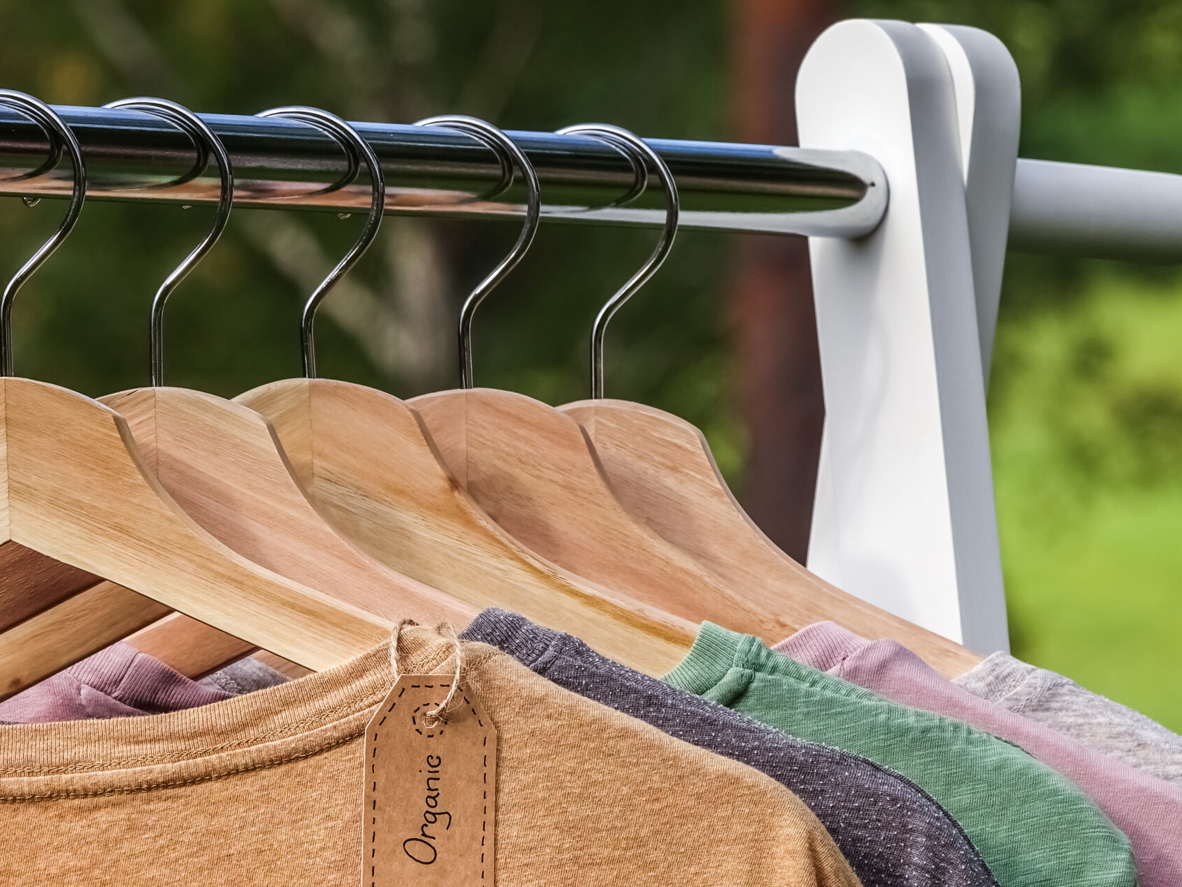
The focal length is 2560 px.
Does the white vertical post at (903, 347) measure less than 3 cm from side to side?
No.
How distant is the wooden hanger at (414, 479) from the white vertical post at (903, 347)? [cm] Roughly is fine.
20 cm.
